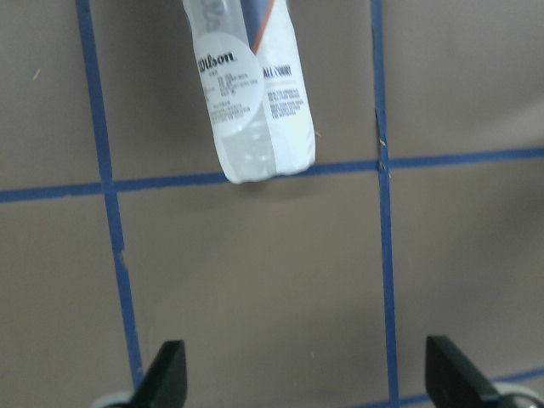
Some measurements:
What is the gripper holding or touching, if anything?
The gripper doesn't appear to be holding anything.
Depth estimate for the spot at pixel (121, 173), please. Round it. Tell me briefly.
Approximately 37 cm.
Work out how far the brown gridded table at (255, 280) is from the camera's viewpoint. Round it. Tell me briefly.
The camera is 40 cm from the brown gridded table at (255, 280).
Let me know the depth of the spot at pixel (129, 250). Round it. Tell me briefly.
About 38 cm from the camera.
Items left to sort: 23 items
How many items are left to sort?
23 items
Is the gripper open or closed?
Open
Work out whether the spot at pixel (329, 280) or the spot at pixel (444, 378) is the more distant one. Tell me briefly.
The spot at pixel (329, 280) is further away.
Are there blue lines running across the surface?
Yes, blue lines cross the brown surface in a grid.
